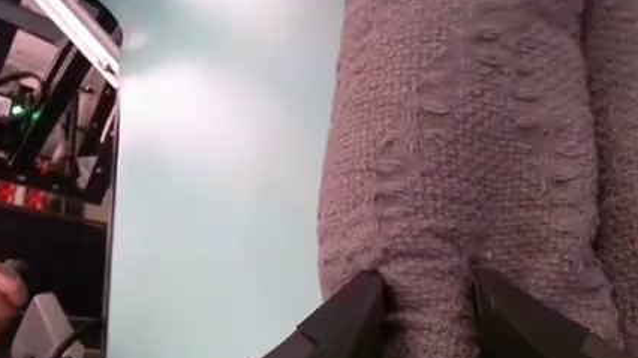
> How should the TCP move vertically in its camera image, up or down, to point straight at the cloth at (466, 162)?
up
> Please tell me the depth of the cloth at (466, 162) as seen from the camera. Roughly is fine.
~11 centimetres
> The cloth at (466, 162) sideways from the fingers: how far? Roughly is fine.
1 centimetre right
